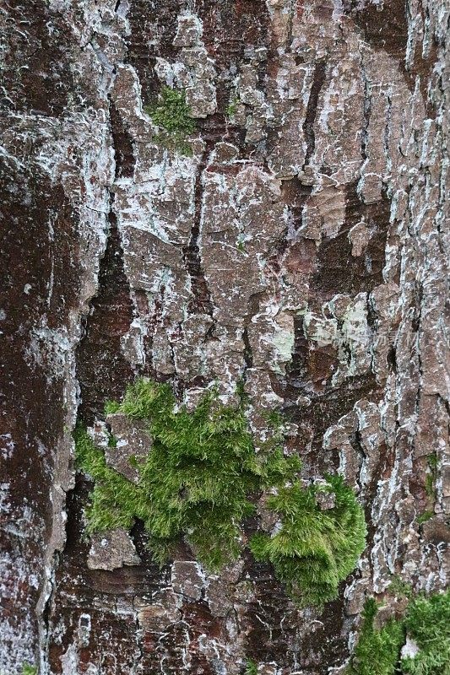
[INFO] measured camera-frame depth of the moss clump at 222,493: 57.6 cm
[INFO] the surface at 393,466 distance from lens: 63.4 cm
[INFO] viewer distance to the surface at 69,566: 60.0 cm
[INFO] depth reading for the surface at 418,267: 62.7 cm
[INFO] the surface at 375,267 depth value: 59.4 cm
